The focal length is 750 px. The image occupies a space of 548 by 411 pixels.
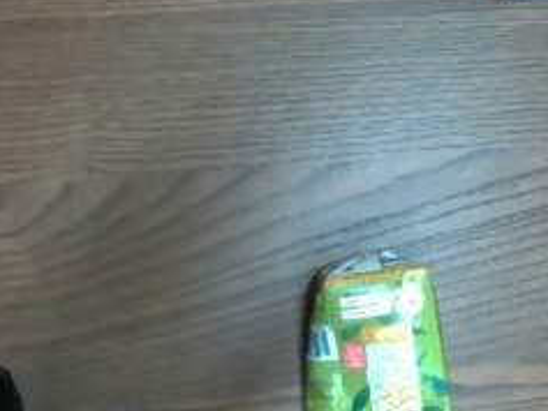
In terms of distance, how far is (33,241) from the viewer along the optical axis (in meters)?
0.419

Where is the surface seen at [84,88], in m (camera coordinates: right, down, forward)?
(-0.100, -0.064, 0.424)

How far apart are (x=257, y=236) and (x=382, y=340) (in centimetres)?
9.0

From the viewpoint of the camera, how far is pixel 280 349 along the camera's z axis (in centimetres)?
41.4

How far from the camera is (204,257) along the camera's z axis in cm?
41.8

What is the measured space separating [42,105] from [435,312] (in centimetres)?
23.5

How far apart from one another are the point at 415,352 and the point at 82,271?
0.178 metres

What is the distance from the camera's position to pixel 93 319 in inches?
16.39

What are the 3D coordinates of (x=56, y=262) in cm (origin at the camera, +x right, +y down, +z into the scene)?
(-11.0, 2.8, 41.8)

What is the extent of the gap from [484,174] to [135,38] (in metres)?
0.209

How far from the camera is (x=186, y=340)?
41.5 cm

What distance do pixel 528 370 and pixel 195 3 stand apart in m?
0.278

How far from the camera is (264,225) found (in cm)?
41.8

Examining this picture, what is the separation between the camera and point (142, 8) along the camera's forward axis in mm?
427

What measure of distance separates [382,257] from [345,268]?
26mm

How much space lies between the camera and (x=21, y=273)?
0.418 m

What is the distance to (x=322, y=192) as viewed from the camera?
1.375 feet

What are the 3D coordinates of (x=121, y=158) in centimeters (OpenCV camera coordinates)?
(-7.9, -2.6, 42.1)
